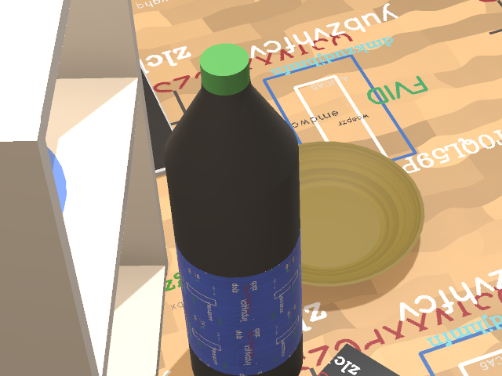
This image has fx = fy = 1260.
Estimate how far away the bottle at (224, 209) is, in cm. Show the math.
Physical size ≈ 8.5 cm
Edge pixels: (171, 211), (299, 208)
Size in the image = √((299 - 171)² + (211 - 208)²) = 128 px
Depth = focal length × physical size / size in the image = 1260 × 8.5 / 128 = 83.7 cm
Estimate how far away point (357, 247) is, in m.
1.058
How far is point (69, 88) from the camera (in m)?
0.884
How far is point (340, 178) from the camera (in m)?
1.108
